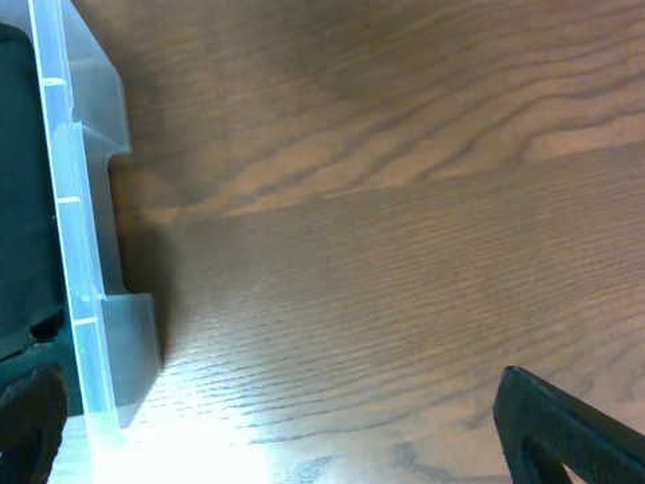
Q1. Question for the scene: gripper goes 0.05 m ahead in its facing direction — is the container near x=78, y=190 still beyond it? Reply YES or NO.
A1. YES

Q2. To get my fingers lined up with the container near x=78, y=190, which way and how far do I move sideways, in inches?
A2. left by 3.4 in

